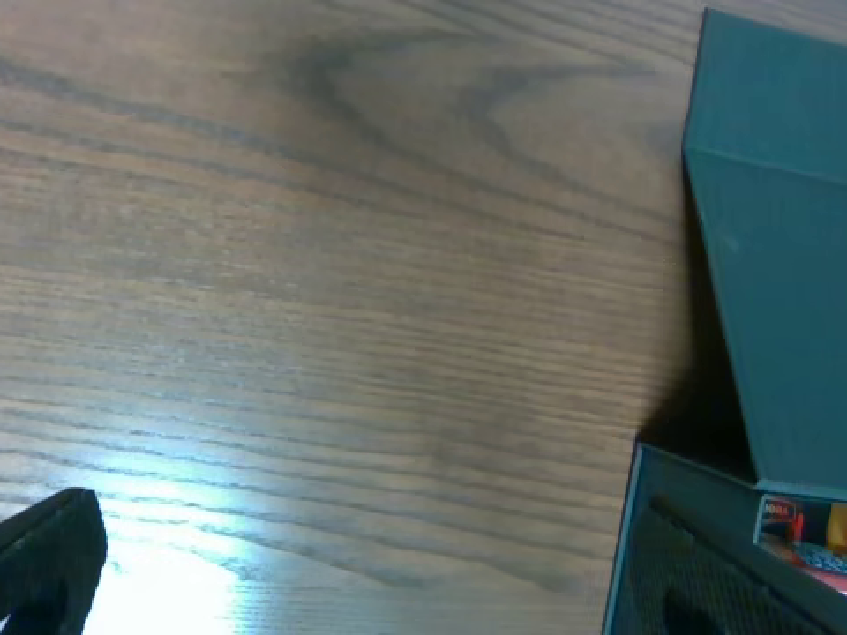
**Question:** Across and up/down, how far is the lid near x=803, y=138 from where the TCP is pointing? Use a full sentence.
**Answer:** The sideways and vertical offset from the gripper's axis to the lid near x=803, y=138 is 25.2 cm right and 2.2 cm up.

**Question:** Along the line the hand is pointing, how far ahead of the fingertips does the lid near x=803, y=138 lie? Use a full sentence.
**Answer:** Moving straight along its axis, the tool tip reaches the level of the lid near x=803, y=138 after 26.6 cm.

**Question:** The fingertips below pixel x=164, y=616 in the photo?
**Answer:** No.

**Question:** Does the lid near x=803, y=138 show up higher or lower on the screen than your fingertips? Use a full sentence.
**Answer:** In the 2D image, the lid near x=803, y=138 appears higher than the fingertips.

